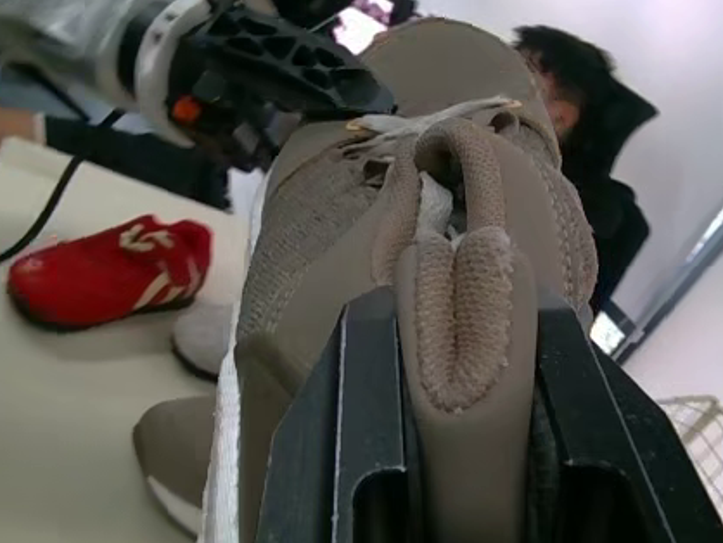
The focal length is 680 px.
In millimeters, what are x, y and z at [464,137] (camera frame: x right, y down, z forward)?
(17, -22, 111)

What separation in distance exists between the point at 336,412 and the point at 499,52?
0.181m

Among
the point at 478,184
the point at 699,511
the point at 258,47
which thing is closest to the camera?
the point at 699,511

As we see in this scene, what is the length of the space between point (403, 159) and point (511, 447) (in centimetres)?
7.3

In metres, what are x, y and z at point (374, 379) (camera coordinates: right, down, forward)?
(0.001, 0.011, 0.066)

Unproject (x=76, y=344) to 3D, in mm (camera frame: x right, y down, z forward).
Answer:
(-208, 54, 504)

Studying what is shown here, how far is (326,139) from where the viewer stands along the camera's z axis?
0.186 meters

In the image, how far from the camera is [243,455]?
11.4cm

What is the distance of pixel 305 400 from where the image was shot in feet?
0.220

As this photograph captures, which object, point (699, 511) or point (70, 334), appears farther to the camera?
point (70, 334)

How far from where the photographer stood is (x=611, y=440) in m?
0.061

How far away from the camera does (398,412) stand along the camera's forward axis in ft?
0.205

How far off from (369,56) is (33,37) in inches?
6.98

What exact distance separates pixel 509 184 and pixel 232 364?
63 mm

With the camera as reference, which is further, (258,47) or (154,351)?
(154,351)

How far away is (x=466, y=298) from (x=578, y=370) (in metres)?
0.014

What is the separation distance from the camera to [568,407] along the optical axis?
64 millimetres

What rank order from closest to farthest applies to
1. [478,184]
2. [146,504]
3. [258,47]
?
[478,184] < [258,47] < [146,504]

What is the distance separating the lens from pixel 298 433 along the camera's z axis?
0.211ft

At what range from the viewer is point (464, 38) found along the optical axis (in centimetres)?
22.5

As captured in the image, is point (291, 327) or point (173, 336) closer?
point (291, 327)

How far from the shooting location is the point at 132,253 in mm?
522

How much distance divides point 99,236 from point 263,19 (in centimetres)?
33.5
